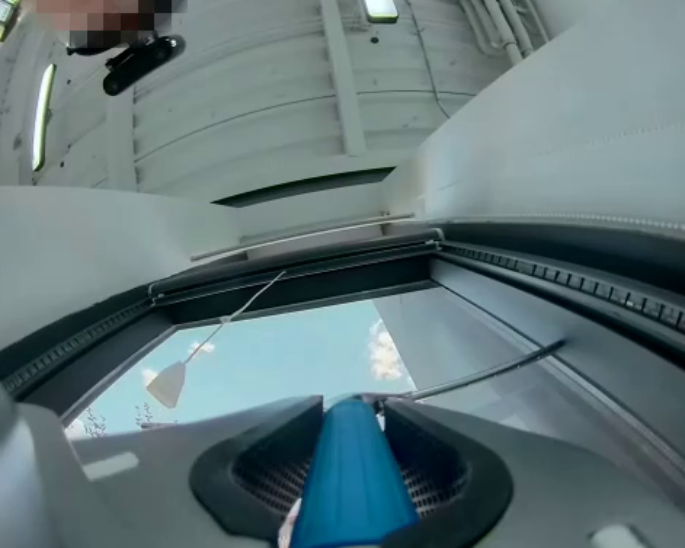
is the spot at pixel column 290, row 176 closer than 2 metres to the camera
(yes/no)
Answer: yes
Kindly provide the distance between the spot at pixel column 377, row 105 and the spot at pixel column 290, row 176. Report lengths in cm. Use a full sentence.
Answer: The spot at pixel column 377, row 105 and the spot at pixel column 290, row 176 sit about 81.1 centimetres from each other.
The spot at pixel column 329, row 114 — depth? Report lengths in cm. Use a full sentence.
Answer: Seen from the camera, the spot at pixel column 329, row 114 lies at a depth of 129.4 centimetres.
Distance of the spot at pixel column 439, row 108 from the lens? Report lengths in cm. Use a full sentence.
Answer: Measured from the camera, the spot at pixel column 439, row 108 is 130.5 centimetres away.
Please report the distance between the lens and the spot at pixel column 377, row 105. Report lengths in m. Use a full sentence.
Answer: Measured from the camera, the spot at pixel column 377, row 105 is 1.306 metres away.
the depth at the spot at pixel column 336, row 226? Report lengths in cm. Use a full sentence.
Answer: In this image, the depth of the spot at pixel column 336, row 226 is roughly 66.7 centimetres.
